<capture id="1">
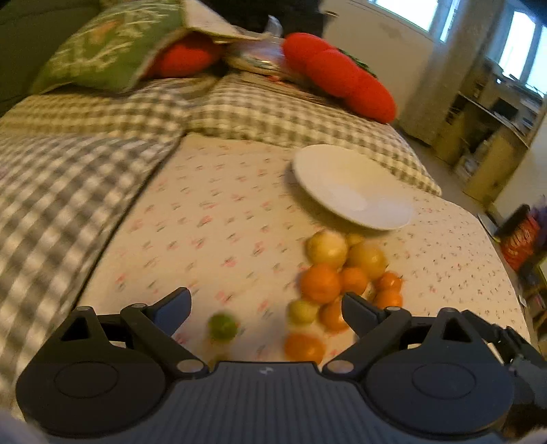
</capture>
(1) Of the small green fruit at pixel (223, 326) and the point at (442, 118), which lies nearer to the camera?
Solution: small green fruit at pixel (223, 326)
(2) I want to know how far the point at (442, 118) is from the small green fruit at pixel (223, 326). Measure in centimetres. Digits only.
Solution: 260.4
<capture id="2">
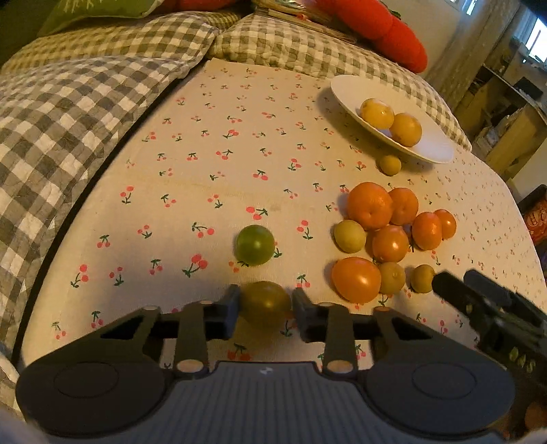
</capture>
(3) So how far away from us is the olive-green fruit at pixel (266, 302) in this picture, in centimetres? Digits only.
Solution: 14.6
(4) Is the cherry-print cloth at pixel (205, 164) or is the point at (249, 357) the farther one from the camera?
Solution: cherry-print cloth at pixel (205, 164)
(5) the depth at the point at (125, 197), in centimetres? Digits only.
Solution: 18.9
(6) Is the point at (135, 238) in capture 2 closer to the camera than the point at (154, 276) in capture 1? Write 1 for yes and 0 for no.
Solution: 1
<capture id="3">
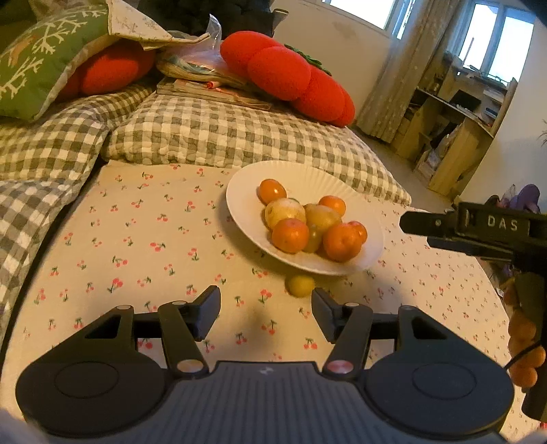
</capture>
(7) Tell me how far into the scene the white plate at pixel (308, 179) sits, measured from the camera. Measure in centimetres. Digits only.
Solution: 38.4
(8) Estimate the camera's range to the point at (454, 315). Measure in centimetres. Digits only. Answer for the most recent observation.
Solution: 30.7
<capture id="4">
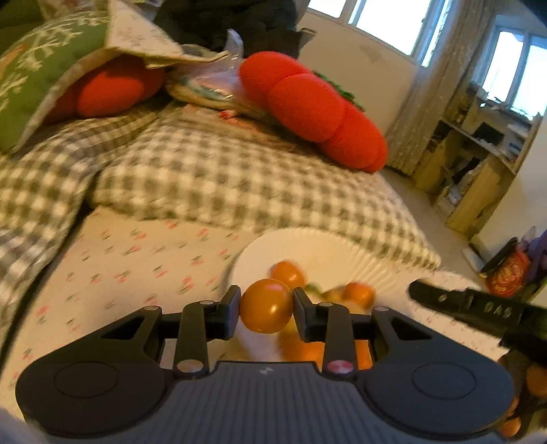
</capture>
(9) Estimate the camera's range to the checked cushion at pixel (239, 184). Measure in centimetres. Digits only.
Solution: 32.4
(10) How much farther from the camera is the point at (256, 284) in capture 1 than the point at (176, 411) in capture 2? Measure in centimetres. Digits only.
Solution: 22.9
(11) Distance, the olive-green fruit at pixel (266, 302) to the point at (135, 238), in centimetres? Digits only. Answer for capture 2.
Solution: 10.8
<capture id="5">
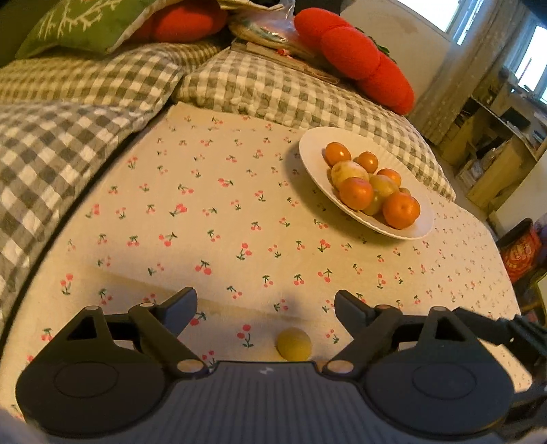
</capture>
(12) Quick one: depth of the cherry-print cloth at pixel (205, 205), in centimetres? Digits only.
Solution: 25.2
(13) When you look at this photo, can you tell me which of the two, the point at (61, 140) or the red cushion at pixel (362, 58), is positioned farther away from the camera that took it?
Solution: red cushion at pixel (362, 58)
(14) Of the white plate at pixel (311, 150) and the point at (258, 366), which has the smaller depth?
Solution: point at (258, 366)
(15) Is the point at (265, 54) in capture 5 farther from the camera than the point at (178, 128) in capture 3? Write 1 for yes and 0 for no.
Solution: 1
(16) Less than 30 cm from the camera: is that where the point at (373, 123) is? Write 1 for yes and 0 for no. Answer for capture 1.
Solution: 0
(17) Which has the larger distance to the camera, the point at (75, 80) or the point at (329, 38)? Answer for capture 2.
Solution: point at (329, 38)
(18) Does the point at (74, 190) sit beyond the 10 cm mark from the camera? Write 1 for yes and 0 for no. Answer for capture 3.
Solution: 1
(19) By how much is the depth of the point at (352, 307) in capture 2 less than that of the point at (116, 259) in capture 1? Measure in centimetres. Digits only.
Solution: 6.8
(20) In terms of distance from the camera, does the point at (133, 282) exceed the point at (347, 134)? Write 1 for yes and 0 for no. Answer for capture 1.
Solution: 0
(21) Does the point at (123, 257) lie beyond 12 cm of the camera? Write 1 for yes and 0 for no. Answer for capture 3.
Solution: 1
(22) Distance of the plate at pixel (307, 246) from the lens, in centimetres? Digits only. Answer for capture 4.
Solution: 30.7
